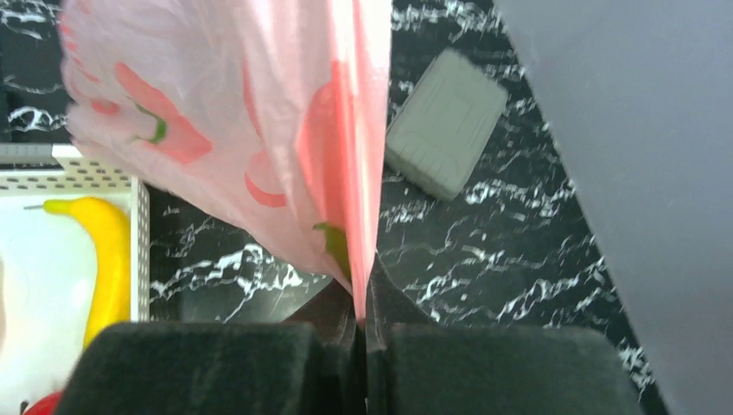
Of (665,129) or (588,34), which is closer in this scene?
(665,129)

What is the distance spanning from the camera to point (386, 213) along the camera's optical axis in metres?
0.482

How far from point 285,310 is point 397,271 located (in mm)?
142

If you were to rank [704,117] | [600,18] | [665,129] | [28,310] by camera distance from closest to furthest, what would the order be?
[28,310] < [704,117] < [665,129] < [600,18]

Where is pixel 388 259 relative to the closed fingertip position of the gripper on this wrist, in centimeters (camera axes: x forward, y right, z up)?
(31.6, 3.4, -4.2)

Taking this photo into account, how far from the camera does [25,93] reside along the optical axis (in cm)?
39.6

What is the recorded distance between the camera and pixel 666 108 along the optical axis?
0.451 metres

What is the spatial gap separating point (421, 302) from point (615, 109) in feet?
1.231

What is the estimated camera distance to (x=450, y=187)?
471 millimetres

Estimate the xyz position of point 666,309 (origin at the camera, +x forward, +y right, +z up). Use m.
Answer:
(0.502, 0.406, -0.134)

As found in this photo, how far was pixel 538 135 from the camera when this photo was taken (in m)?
0.602

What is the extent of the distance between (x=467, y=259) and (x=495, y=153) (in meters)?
0.176

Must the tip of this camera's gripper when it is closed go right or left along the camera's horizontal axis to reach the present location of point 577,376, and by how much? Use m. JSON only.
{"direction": "right", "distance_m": 0.026}

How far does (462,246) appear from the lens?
19.78 inches

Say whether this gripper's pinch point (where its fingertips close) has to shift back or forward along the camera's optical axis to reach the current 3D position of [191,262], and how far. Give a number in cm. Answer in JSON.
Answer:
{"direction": "forward", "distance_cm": 24.8}

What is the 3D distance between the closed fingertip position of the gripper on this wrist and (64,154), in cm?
30.9

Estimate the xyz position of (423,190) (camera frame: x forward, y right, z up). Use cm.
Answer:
(50.8, 7.6, 2.8)

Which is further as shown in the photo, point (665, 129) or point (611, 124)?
point (611, 124)

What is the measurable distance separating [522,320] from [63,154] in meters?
0.537

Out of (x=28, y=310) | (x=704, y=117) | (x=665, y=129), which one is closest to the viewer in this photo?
(x=28, y=310)

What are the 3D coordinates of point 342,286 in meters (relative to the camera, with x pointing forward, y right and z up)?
(0.106, -0.007, -0.021)

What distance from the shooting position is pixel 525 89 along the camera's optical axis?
62.3 cm

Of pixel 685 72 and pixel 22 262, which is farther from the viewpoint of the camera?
pixel 685 72

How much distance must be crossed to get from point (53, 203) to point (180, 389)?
1.450ft

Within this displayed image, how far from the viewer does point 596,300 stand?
1.788 feet

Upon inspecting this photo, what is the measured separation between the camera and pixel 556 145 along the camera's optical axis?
23.91 inches

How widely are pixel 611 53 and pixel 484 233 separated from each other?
294mm
